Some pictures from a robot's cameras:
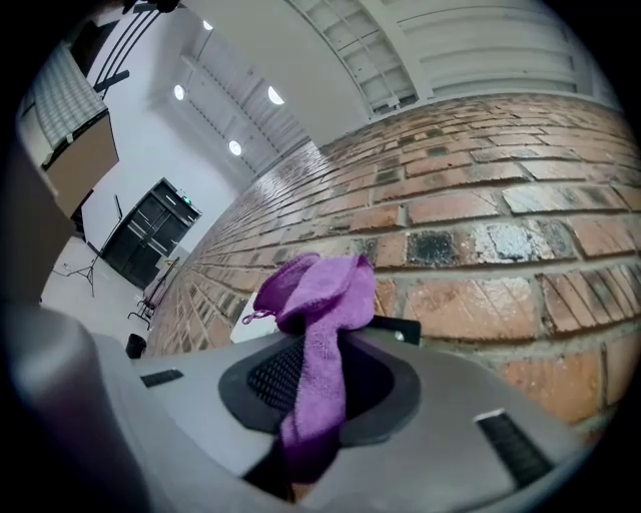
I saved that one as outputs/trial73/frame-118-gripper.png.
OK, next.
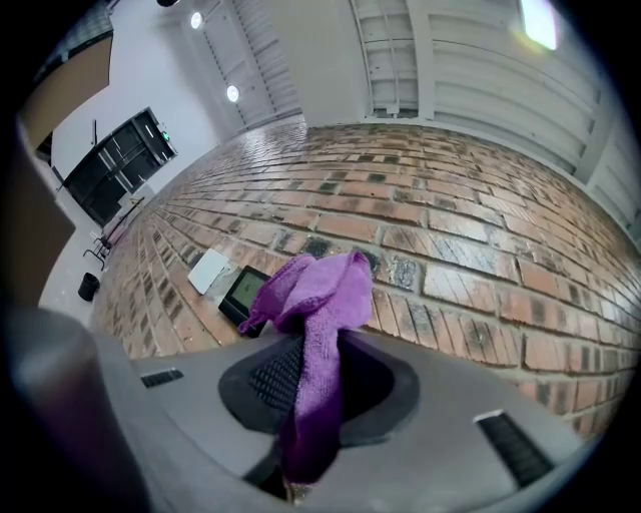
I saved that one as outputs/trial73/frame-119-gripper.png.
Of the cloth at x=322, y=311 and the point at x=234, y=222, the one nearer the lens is the cloth at x=322, y=311.
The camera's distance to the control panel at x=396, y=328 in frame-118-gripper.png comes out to 10cm.
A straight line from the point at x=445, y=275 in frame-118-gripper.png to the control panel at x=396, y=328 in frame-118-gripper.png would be 6cm long.
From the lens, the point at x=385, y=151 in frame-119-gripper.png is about 42cm away.
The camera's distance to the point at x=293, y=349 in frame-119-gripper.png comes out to 8cm.
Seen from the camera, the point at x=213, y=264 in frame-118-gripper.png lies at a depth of 64cm.
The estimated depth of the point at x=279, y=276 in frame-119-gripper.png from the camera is 12cm.
